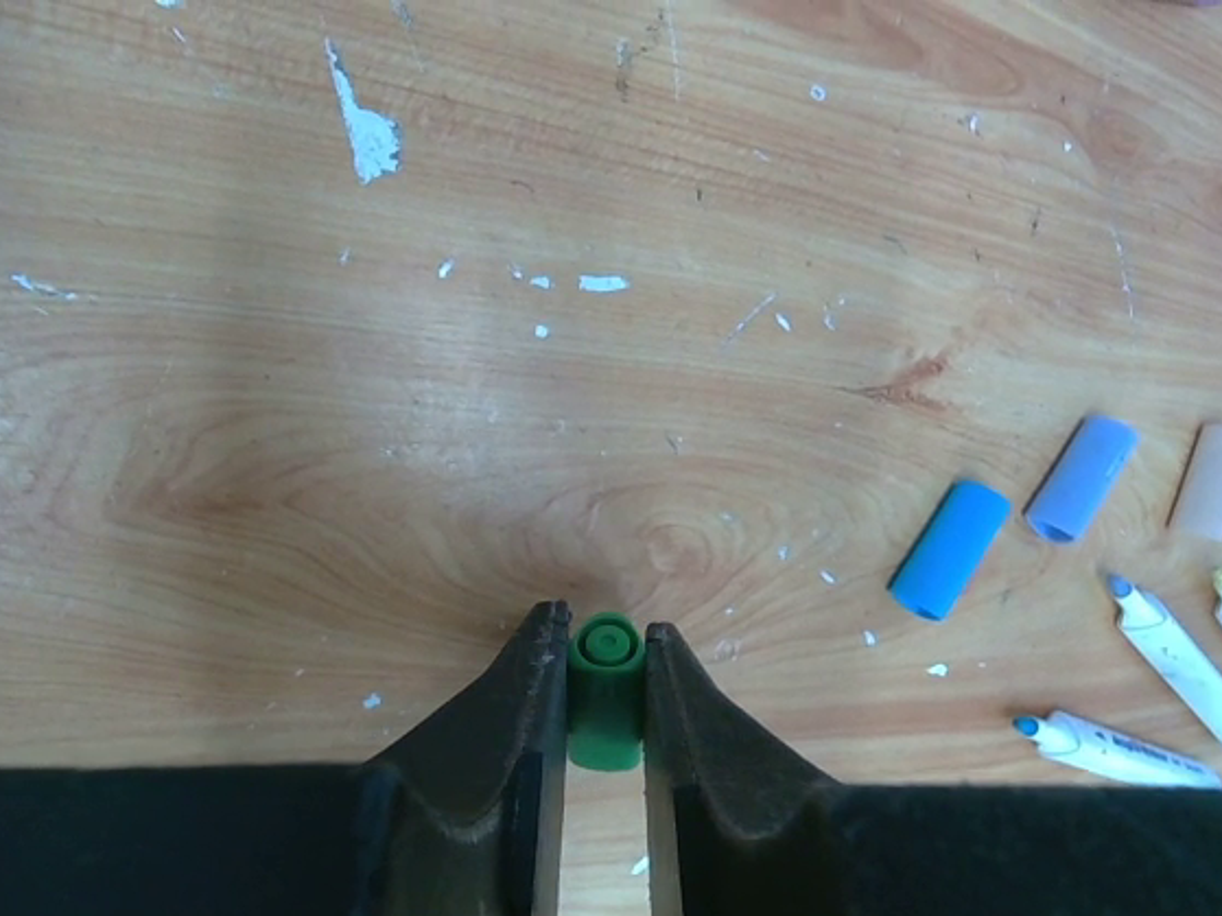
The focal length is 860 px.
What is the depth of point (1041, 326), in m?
0.19
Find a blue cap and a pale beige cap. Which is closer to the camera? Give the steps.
Blue cap: at (932, 578), depth ~ 18.3 cm
Pale beige cap: at (1203, 508), depth ~ 22.7 cm
Comparison: 18.3 < 22.7
Answer: blue cap
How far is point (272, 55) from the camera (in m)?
0.11
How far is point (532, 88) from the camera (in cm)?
12.9
